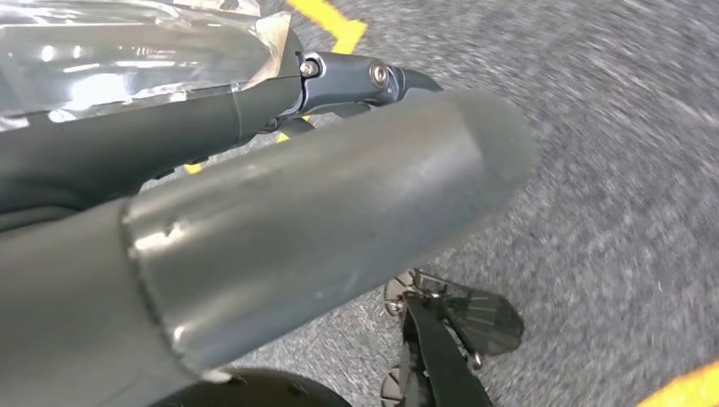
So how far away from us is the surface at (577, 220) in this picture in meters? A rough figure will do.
0.27
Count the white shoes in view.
There are no white shoes in view.
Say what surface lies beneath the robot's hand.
A grey carpet-like floor lies beneath the robot's hand.
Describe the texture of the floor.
The floor has a speckled, mottled texture in shades of grey.
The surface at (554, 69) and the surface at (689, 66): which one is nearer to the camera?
surface at (689, 66)
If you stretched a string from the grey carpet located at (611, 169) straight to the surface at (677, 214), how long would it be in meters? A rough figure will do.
0.05
